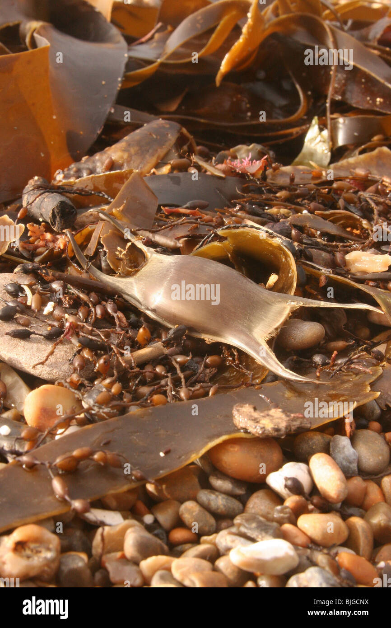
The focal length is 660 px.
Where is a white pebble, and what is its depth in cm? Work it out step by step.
Location: (265, 557)
Edges: (230, 557), (298, 557)
Span in pixels = 298 − 230 = 68 px
Physical span ≈ 2.6 cm
Depth = focal length × physical span ÷ span in pixels = 660 × 2.6 ÷ 68 = 25.2 cm
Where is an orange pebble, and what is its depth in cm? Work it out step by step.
Location: (358, 568)
Edges: (338, 554), (374, 583)
Span in pixels = √((374 − 338)² + (583 − 554)²) = 46 px
Physical span ≈ 1.8 cm
Depth = focal length × physical span ÷ span in pixels = 660 × 1.8 ÷ 46 = 25.8 cm
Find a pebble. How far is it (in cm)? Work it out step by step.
Location: (246, 458)
Edges: (209, 456), (281, 458)
Span in pixels = √((281 − 209)² + (458 − 456)²) = 72 px
Physical span ≈ 3.2 cm
Depth = focal length × physical span ÷ span in pixels = 660 × 3.2 ÷ 72 = 29.3 cm
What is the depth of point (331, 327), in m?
0.349
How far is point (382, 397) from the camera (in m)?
0.320
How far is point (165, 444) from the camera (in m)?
0.283
